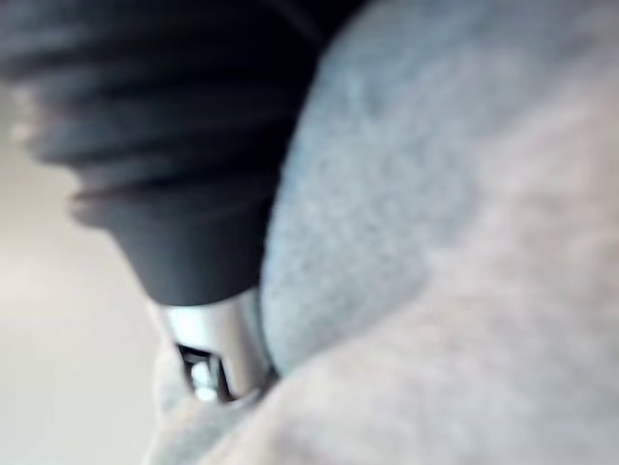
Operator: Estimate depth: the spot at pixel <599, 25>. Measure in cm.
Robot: 7 cm
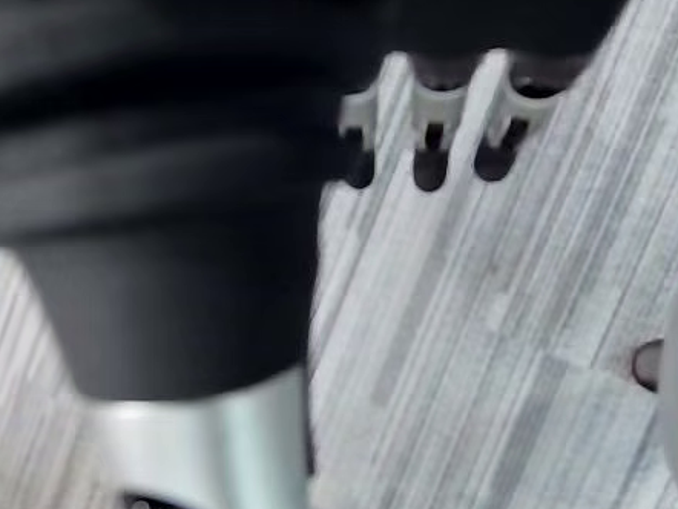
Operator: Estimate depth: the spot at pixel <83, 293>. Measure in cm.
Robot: 5 cm
